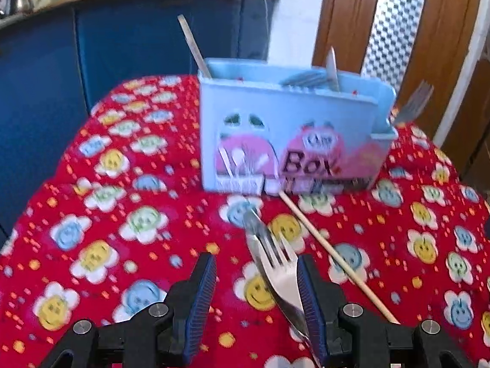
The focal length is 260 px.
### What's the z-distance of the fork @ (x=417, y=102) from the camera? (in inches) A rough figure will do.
Approx. 9 inches.

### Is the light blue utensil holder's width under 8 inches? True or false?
True.

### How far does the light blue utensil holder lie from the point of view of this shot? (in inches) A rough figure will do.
Approx. 8 inches.

